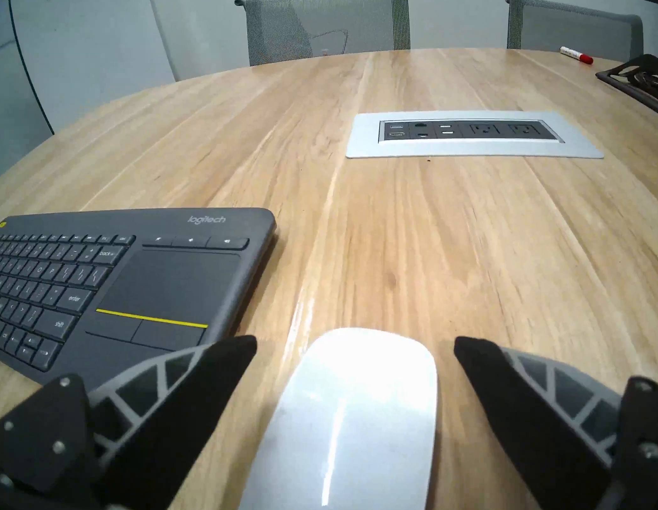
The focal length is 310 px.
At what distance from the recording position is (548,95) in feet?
1.229

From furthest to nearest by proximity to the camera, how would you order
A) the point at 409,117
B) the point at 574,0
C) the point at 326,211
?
the point at 574,0 > the point at 409,117 > the point at 326,211

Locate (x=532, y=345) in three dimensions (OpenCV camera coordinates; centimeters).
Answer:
(9.4, 4.2, 12.8)

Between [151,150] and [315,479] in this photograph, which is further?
[151,150]

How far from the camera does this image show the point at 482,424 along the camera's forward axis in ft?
0.357

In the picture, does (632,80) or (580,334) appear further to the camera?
(632,80)

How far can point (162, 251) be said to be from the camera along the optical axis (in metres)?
0.190

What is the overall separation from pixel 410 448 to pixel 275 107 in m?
0.456

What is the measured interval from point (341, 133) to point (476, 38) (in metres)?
2.420

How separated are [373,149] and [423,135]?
59mm

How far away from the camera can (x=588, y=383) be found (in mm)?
60

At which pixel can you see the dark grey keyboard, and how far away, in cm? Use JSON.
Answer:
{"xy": [102, 273], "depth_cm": 18.2}

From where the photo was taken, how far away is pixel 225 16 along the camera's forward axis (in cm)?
218.3

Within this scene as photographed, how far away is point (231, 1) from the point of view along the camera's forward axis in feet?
6.896

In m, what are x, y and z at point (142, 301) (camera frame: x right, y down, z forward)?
(-0.102, 0.025, 0.164)

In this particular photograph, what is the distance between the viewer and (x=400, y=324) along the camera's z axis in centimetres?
14.9

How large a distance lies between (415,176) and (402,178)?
0.011m

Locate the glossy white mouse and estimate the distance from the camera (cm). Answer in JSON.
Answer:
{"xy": [346, 433], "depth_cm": 10.3}

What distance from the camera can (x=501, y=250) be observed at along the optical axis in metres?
0.174
